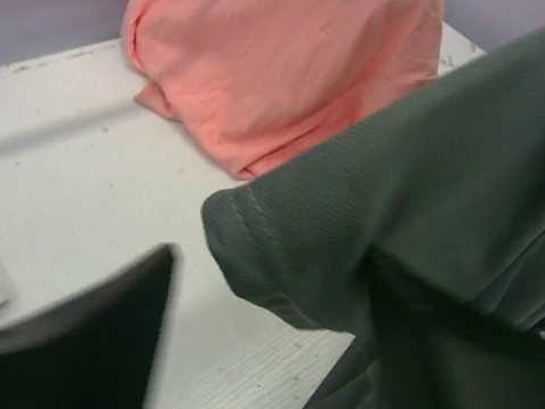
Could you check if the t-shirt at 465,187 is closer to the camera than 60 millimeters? no
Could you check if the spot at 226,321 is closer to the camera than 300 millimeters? no
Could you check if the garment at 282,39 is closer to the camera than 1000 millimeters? yes
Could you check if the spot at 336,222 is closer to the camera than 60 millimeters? no
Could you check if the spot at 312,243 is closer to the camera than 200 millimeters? yes
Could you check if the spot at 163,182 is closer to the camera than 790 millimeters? yes
